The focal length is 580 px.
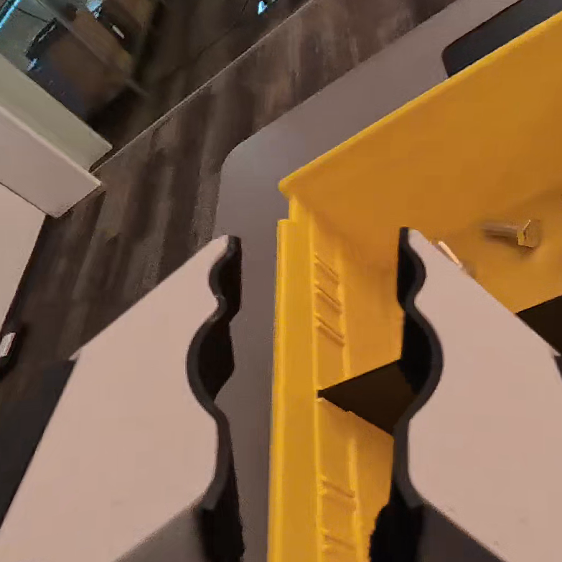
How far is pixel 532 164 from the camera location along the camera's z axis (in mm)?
342

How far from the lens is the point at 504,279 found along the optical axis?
0.34 m

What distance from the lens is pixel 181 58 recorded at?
11.887 ft

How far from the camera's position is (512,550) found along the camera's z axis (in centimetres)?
6.3

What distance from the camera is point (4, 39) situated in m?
3.49

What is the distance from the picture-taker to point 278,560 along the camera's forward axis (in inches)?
8.78
